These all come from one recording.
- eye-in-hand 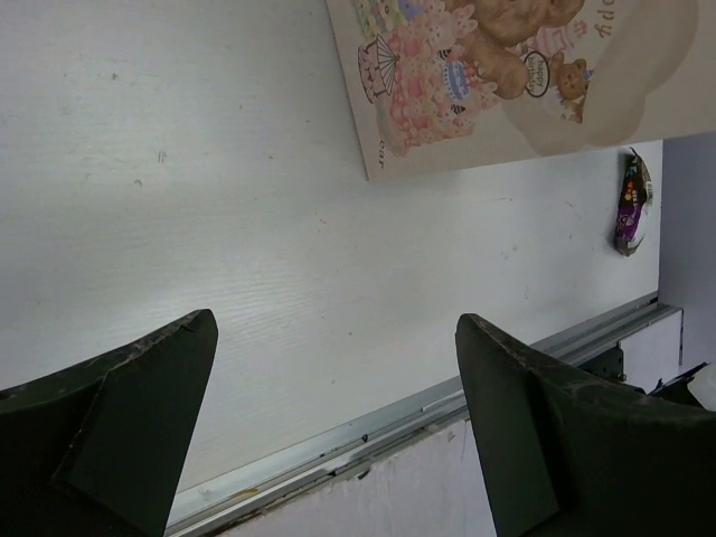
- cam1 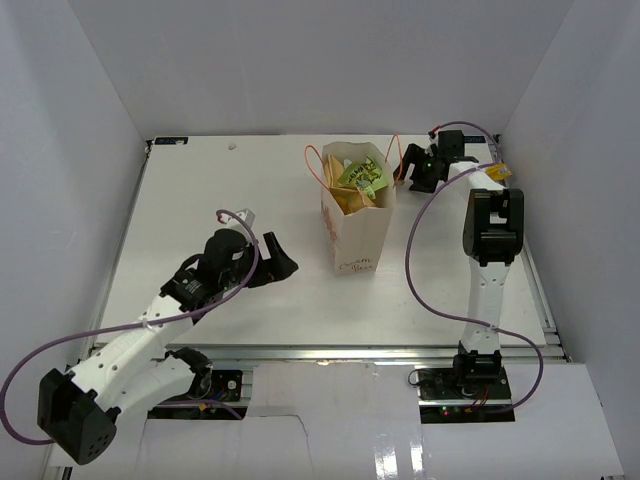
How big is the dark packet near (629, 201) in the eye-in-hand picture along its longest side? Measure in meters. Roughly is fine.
0.11 meters.
